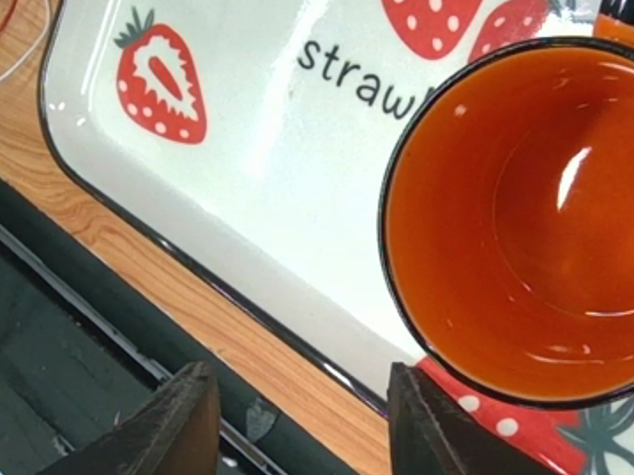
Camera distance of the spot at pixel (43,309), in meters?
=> around 0.41 m
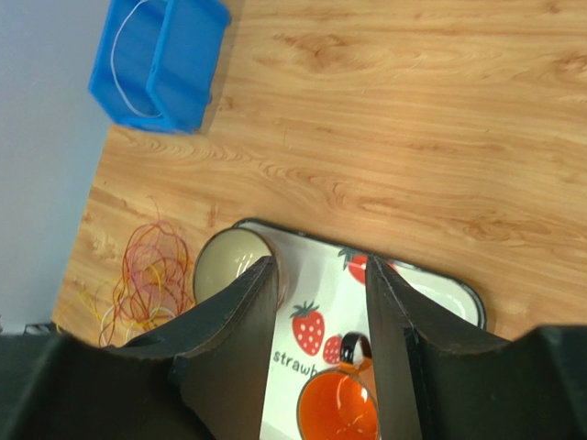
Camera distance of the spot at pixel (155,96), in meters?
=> around 0.56 m
